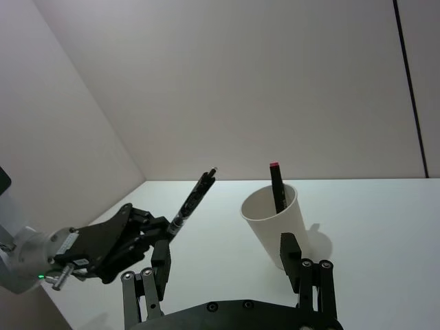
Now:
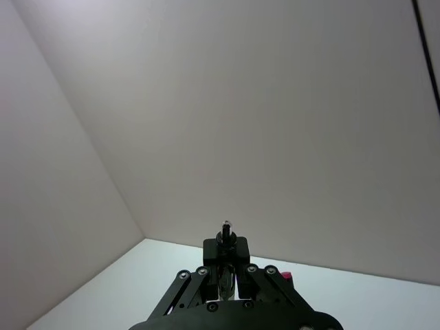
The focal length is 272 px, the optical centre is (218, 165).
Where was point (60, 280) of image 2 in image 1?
[72, 216]
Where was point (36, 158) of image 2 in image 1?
[38, 103]
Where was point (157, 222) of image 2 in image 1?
[157, 162]
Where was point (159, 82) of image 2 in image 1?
[156, 20]
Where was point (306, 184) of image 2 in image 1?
[290, 105]
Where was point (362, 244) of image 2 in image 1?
[336, 153]
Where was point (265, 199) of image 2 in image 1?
[255, 124]
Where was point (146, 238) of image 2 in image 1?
[147, 180]
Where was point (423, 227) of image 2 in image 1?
[382, 130]
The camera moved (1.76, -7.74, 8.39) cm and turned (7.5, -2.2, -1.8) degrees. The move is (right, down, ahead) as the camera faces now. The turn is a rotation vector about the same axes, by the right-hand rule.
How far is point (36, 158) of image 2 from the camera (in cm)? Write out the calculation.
In image 1: (38, 103)
Lens distortion: small
Without the rotation = (38, 103) rotated by (-7.5, 2.2, 1.8) degrees = (58, 135)
Disparity in y = 135 - 158 = -23 px
Pixels from centre = 135 - 165 = -30 px
Depth = (focal length * move down - pixels from centre * move ahead) / disparity = (272 * (-7.74) - (-30) * 8.39) / (-23) = (-2105.28 - (-251.7)) / (-23) = -1853.58 / (-23) = 80.6 cm
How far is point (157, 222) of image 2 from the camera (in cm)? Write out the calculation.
In image 1: (157, 162)
Lens distortion: small
Without the rotation = (157, 162) rotated by (-7.5, 2.2, 1.8) degrees = (167, 196)
Disparity in y = 196 - 222 = -26 px
Pixels from centre = 196 - 165 = 31 px
Depth = (focal length * move down - pixels from centre * move ahead) / disparity = (272 * (-7.74) - 31 * 8.39) / (-26) = (-2105.28 - 260.09) / (-26) = -2365.37 / (-26) = 91.0 cm
